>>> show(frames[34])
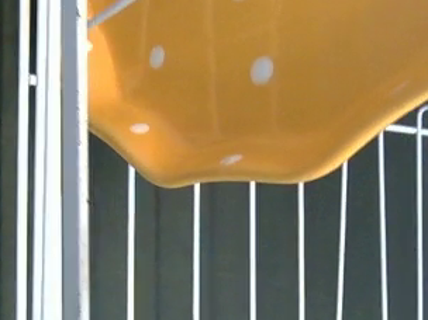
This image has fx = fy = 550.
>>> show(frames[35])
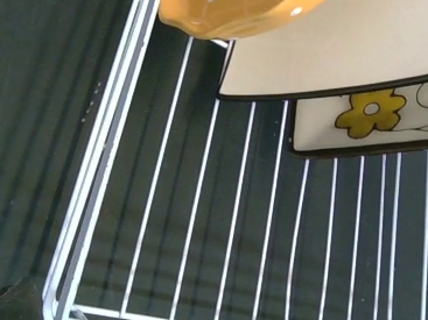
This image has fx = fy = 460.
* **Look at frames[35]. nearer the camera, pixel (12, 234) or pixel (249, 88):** pixel (12, 234)
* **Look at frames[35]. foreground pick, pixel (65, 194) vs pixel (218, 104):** pixel (65, 194)
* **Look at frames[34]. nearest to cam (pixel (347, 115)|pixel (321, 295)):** pixel (347, 115)
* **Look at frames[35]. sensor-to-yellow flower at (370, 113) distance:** 0.31 metres
